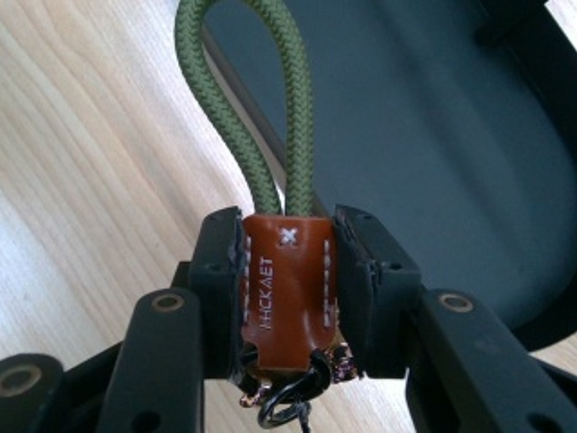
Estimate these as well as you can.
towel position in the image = Towel not visible.
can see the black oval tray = Yes.
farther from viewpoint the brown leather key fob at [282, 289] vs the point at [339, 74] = The point at [339, 74].
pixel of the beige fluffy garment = Can't see any beige fluffy garment.
